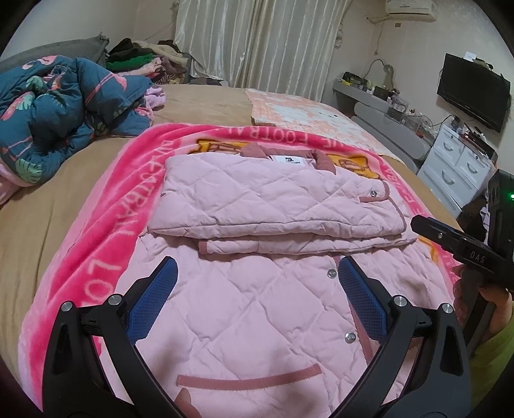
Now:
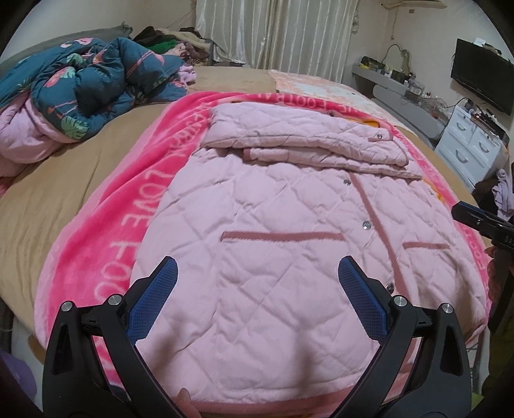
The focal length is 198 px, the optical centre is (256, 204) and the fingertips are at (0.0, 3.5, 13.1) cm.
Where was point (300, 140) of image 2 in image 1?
[273, 229]
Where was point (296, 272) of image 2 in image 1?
out of view
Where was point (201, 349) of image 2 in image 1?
out of view
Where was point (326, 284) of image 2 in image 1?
out of view
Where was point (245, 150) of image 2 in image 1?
[201, 243]
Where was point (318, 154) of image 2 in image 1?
[298, 242]
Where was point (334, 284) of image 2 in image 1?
out of view
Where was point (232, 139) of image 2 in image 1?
[183, 228]
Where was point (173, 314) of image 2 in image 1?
out of view
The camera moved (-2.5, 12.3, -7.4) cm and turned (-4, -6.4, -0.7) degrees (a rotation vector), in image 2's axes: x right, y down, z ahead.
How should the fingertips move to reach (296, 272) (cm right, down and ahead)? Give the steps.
Same point in image 1: out of view, so can't triangulate
Estimated depth ≈ 18.1 cm
Right of the camera ≈ 3.8 cm
Down from the camera ≈ 6.5 cm
From the fingertips = (right, down, depth) - fingertips = (3.8, 6.5, 18.1) - (0.0, 3.5, 13.1) = (3.8, 3.0, 5.0) cm
Between the fingers? no
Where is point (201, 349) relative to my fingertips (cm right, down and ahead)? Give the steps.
Same point in image 1: out of view, so can't triangulate
Estimated depth ≈ 12.9 cm
Right of the camera ≈ -4.7 cm
Down from the camera ≈ 12.2 cm
From the fingertips = (right, down, depth) - fingertips = (-4.7, 12.2, 12.9) - (0.0, 3.5, 13.1) = (-4.7, 8.7, -0.2) cm
Between the fingers? no
